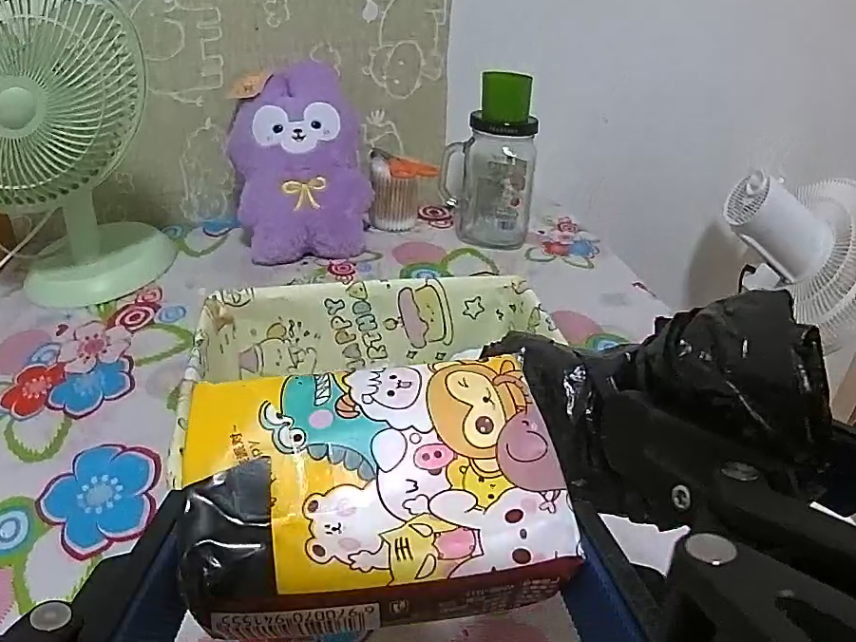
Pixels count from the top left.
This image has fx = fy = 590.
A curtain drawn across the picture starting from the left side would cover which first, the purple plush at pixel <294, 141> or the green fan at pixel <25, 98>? the green fan
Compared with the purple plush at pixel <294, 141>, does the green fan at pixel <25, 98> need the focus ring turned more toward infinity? no
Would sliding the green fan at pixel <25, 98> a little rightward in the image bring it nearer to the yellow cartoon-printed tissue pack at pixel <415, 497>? yes
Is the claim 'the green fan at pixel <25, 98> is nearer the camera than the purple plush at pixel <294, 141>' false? no
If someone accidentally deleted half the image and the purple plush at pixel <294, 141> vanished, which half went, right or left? left
